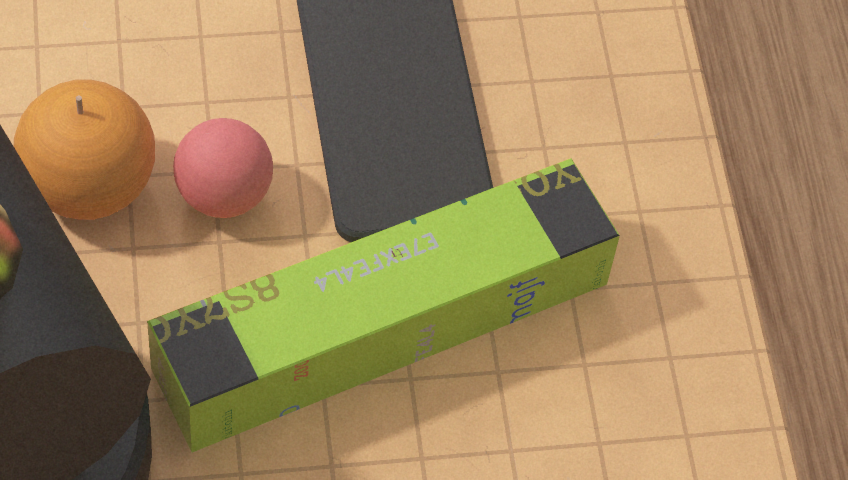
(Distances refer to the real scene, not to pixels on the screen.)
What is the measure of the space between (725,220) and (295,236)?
190mm

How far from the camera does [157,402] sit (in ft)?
3.001

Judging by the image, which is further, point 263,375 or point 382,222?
point 382,222

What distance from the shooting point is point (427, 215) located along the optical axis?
0.922 m

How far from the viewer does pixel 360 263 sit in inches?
35.74

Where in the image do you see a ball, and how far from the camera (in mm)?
[223,167], 931 mm

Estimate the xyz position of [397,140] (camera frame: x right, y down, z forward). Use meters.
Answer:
(-0.012, -0.044, 0.982)

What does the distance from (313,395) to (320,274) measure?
0.166 feet

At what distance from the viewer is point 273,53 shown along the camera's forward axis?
101.3 cm

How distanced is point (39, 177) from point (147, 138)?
4.8 centimetres

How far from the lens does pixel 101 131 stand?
0.920 metres

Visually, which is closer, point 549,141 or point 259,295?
point 259,295

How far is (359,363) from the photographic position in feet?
2.978

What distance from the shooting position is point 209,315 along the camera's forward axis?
890 mm

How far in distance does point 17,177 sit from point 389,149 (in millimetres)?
223

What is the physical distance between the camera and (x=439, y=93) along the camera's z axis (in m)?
0.997

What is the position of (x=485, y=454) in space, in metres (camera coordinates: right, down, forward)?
(0.025, 0.088, 0.912)

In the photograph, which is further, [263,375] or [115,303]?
[115,303]
